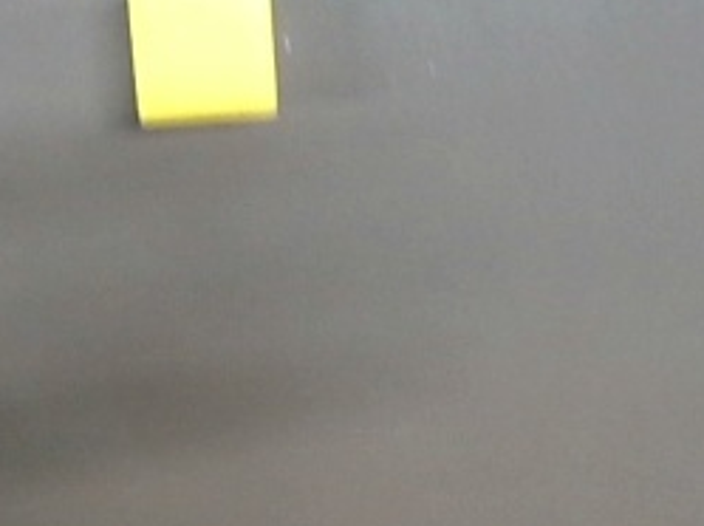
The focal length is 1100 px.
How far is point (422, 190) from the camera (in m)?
0.445
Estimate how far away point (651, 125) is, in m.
0.443
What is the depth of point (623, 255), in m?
0.455
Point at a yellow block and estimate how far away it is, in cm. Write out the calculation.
Pixel: (202, 29)
Endpoints: (134, 53), (272, 44)
Size in the image = √((272 − 134)² + (53 − 44)²) = 138 px
Physical size ≈ 4.9 cm
Depth = focal length × physical size / size in the image = 1100 × 4.9 / 138 = 39.1 cm
